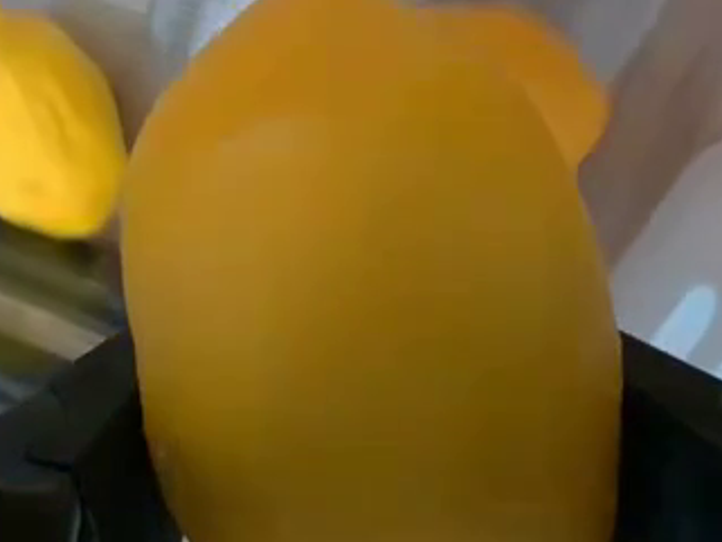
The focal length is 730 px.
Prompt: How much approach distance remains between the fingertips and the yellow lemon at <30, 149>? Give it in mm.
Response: 94mm

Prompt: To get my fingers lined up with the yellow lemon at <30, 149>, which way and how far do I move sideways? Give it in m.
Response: left by 0.083m

